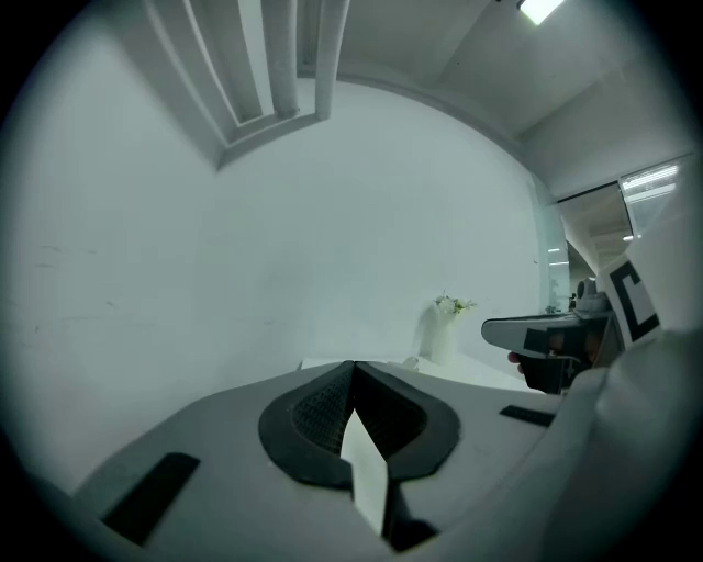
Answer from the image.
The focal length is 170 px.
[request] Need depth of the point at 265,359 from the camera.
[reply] 62.0 centimeters
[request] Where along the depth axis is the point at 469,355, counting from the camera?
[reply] 79.4 centimeters
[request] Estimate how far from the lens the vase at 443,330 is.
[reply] 66.4 centimeters
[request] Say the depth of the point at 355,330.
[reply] 70.1 centimeters
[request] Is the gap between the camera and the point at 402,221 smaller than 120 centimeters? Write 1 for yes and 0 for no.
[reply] 1
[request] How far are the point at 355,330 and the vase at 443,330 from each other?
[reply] 39.0 centimeters
